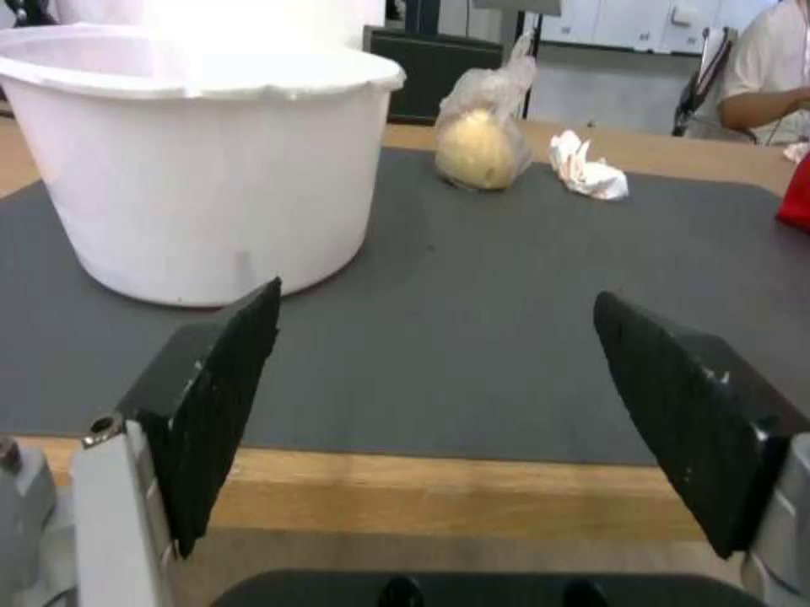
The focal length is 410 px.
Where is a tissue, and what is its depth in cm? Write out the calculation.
Position in the image: (595, 179)
Endpoints: (551, 139), (616, 199)
Size in pixels = √((616 − 551)² + (199 − 139)²) = 88 px
True size ≈ 9.4 cm
Depth = focal length × true size ÷ size in pixels = 410 × 9.4 ÷ 88 = 43.8 cm
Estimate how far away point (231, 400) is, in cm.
10.0
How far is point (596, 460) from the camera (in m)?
0.175
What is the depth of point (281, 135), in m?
0.198
